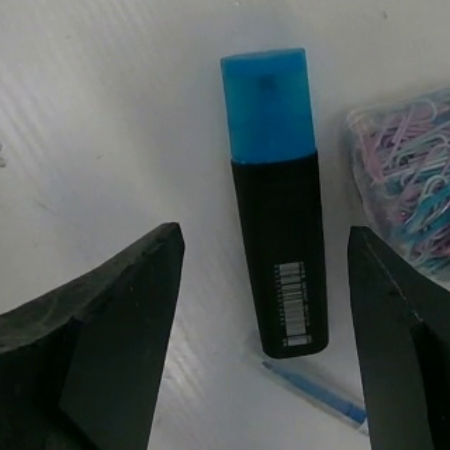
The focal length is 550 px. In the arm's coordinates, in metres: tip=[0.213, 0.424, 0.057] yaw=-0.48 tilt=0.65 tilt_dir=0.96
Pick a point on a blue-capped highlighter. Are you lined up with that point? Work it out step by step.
Blue-capped highlighter: at (266, 83)
Going straight down, the gripper lands at: (258, 214)
Error right in the image ≈ 0.002 m
Error up in the image ≈ 0.039 m
Image right, in the arm's axes = (cos(yaw), sin(yaw)) = (cos(-0.48), sin(-0.48)) = (0.887, -0.462)
Image up, in the arm's axes = (-sin(yaw), cos(yaw)) = (0.462, 0.887)
Move = error right × image right + error up × image up = 0.002 × (0.887, -0.462) + 0.039 × (0.462, 0.887) = (0.020, 0.034) m
New position = tip + move = (0.213, 0.424) + (0.020, 0.034) = (0.233, 0.458) m
Length of the move = √(0.020² + 0.034²) = 0.039 m
Lined up (within 0.02 m)? 0.039 ≥ 0.02, so no
